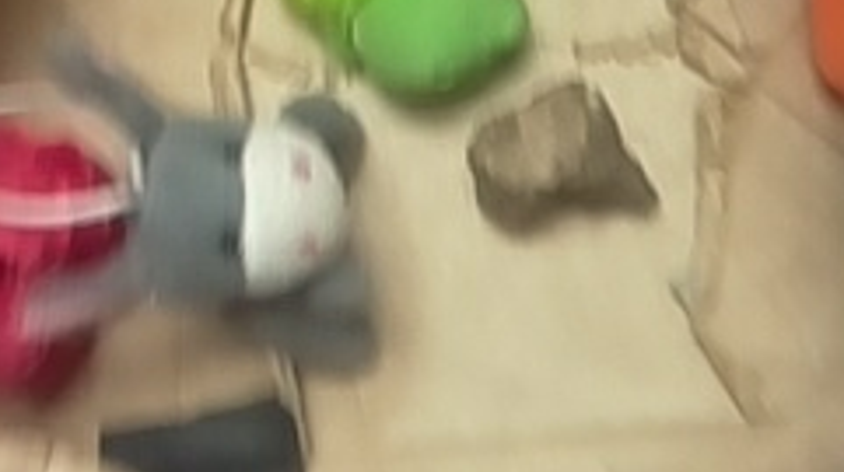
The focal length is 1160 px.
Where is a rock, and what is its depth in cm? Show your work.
Location: (551, 159)
Edge pixels: (483, 211), (622, 137)
Apparent span = √((622 - 483)² + (211 - 137)²) = 157 px
True span ≈ 3.6 cm
Depth = focal length × true span / apparent span = 1160 × 3.6 / 157 = 26.6 cm
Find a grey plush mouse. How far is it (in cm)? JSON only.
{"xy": [239, 232], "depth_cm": 21.9}
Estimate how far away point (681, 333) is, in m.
0.259
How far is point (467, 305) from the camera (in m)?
0.266
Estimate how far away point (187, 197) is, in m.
0.219
